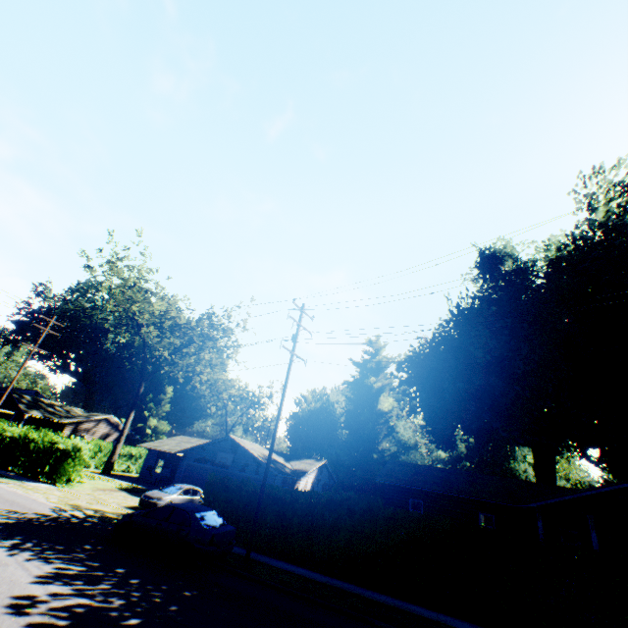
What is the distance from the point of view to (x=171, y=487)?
21.0 meters

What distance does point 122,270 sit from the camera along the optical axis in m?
36.9

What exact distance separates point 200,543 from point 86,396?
257 ft

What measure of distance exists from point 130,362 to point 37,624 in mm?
63946

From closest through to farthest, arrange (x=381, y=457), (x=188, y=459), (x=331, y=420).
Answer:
(x=188, y=459)
(x=381, y=457)
(x=331, y=420)

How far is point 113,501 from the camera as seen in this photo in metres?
20.1

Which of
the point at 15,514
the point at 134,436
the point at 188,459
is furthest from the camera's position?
the point at 134,436

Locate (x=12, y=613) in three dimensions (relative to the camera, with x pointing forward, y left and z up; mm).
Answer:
(6324, 6077, -6038)

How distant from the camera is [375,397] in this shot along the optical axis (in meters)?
43.5

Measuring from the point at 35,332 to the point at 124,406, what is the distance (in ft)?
92.7

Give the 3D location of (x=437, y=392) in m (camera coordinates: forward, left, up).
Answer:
(31.30, -12.27, -7.78)

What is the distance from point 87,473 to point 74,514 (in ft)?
74.5

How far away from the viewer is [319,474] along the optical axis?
34.5 m

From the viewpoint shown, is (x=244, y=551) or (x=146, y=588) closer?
(x=146, y=588)

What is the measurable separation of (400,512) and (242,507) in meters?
7.89

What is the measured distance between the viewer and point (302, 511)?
1492 centimetres

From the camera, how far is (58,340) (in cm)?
6331

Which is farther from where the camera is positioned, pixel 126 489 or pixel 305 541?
pixel 126 489

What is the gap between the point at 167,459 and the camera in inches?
1431

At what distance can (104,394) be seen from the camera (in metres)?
66.9

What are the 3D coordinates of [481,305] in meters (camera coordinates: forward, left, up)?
(23.25, -12.39, 0.62)

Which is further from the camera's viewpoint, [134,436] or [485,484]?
[134,436]

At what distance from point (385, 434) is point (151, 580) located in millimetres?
35025
